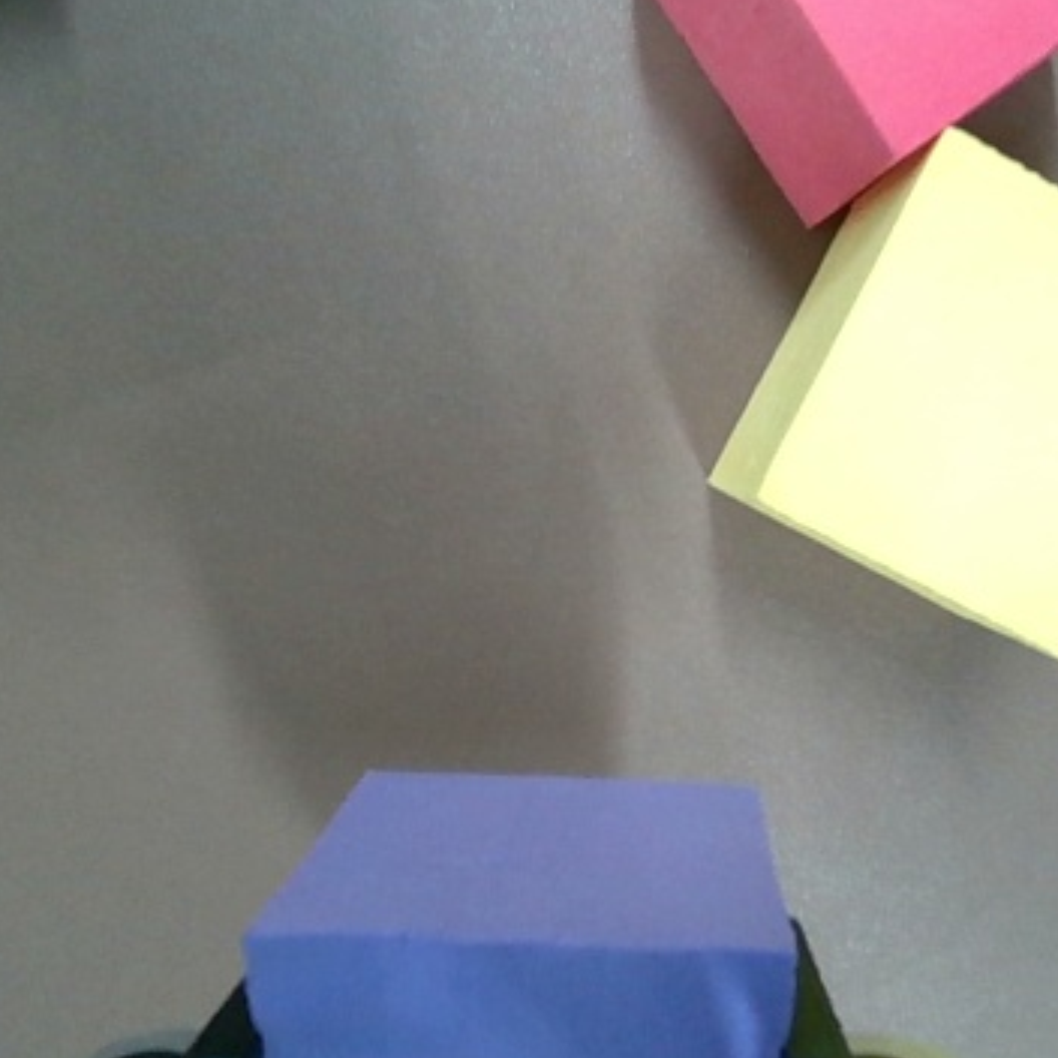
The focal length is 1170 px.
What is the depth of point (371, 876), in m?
0.137
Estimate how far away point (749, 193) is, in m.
0.229
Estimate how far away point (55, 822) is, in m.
0.237
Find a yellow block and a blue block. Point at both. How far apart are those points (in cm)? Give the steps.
Yellow block: at (1002, 389), depth: about 17.7 cm
Blue block: at (527, 981), depth: about 12.2 cm
Difference across the image: about 9.8 cm
Depth difference = 17.7 - 12.2 = 5.5 cm
Total distance = sqrt(difference across the image^2 + depth difference^2) = sqrt(9.8^2 + 5.5^2) = 11.2 cm
